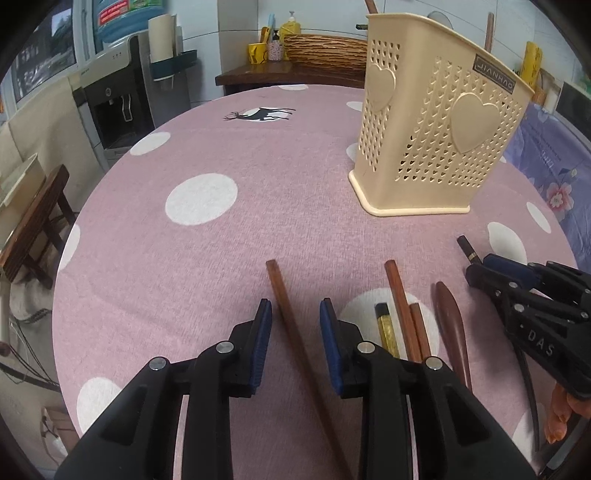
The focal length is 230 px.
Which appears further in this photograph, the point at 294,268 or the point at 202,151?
the point at 202,151

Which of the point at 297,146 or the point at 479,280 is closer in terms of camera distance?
the point at 479,280

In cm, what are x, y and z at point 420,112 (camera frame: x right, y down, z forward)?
(7.4, -8.0, 10.2)

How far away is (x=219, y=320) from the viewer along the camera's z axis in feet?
0.404

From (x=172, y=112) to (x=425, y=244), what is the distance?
0.886 m

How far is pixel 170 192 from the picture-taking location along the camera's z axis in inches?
7.49

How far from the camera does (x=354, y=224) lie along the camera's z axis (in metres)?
0.170

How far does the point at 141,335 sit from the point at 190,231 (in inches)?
3.41

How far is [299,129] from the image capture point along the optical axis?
0.879 feet

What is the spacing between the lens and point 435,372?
5.6cm

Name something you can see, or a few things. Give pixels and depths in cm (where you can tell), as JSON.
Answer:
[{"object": "pink dotted tablecloth", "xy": [221, 240], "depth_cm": 15.8}, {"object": "water dispenser", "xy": [110, 99]}, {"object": "cream perforated utensil holder", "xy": [436, 122], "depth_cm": 10.6}, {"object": "black-and-gold chopstick", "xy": [386, 328], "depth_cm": 11.7}, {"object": "brown wooden spoon handle", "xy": [450, 321], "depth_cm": 11.2}, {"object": "wooden stool", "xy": [37, 214]}]

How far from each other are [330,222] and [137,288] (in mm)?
152

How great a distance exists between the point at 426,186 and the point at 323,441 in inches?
7.42

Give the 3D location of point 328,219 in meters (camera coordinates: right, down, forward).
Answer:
(0.025, -0.022, 0.172)

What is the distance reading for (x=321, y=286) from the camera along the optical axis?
0.138 metres

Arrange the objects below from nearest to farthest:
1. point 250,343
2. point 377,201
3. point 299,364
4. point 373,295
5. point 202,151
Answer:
point 250,343, point 299,364, point 373,295, point 377,201, point 202,151

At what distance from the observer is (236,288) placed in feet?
0.446

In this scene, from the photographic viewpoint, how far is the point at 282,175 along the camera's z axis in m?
0.204
